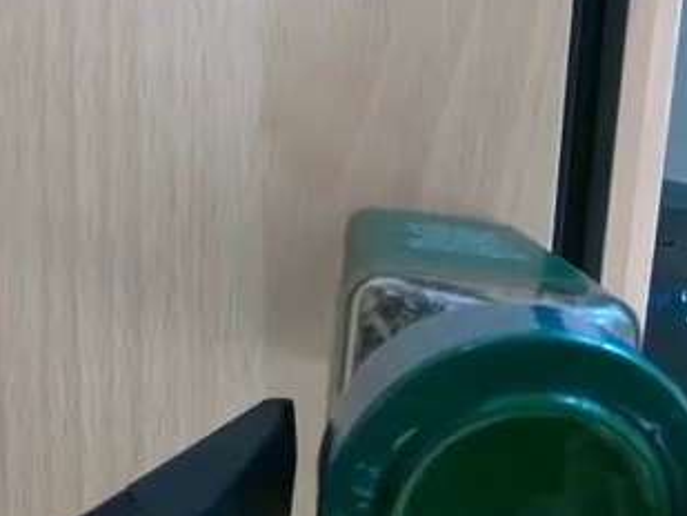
I'm trying to figure out if the point at (605, 145) or the green-capped spice jar at (521, 485) is closer to the camera. Which?

The green-capped spice jar at (521, 485)

What's the camera's distance to the point at (267, 452), in centimetres?

8.9 centimeters

I need to know: is the point at (141, 223) over 8 centimeters from the camera? (Y/N)

Y

i need the depth for the point at (583, 323)
(in centimetres)

7.6 centimeters

Let me know the depth of the point at (485, 354). (in centimetres)

7.2 centimeters

For this image, determine the depth of the point at (570, 474). (in centimetres)

7.2 centimeters

Depth of the point at (625, 43) from the viewer, in centimetres?

18.6 centimeters

